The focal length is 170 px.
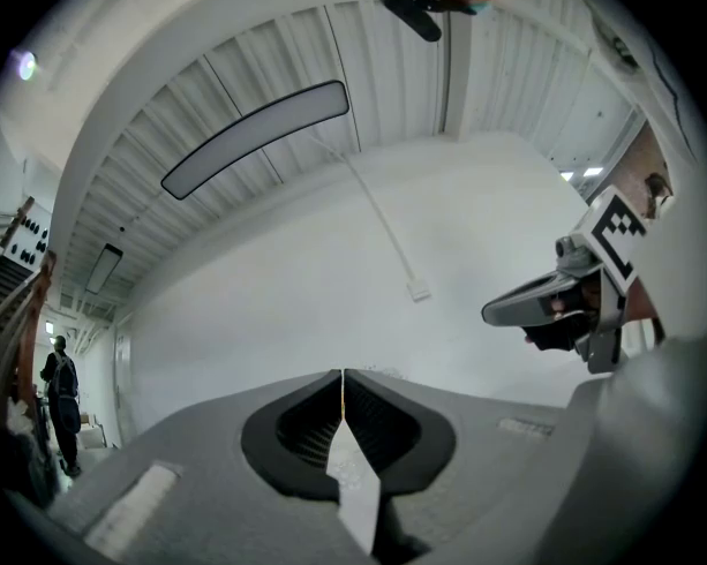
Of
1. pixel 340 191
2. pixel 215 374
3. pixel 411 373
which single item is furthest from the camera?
pixel 340 191

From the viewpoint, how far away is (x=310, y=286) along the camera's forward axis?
95.5cm

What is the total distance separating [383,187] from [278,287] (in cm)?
98.9

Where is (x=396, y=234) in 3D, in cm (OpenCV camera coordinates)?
(25.1, -28.1, 98.4)

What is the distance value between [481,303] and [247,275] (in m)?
1.41

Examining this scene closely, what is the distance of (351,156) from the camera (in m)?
1.34

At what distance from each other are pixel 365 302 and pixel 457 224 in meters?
0.74

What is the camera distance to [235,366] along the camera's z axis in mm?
853

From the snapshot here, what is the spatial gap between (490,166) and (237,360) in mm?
2394

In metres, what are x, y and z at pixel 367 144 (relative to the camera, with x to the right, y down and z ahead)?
(0.133, -1.218, 1.292)

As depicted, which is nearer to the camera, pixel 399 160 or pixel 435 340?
pixel 435 340

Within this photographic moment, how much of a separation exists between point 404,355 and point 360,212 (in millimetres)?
882

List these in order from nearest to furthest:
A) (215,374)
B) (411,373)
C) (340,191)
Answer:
1. (411,373)
2. (215,374)
3. (340,191)

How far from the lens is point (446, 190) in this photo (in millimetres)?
1053

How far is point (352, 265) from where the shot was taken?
3.142ft

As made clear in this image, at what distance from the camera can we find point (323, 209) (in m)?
1.15

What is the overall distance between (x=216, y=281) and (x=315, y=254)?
0.83 meters

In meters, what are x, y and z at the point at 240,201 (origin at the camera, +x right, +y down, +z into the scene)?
(-1.050, -0.766, 1.349)

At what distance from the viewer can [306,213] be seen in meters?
1.16

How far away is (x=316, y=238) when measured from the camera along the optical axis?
1068 millimetres

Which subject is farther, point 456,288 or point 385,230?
point 385,230

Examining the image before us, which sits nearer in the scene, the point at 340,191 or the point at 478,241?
the point at 478,241

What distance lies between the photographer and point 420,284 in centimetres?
84.7
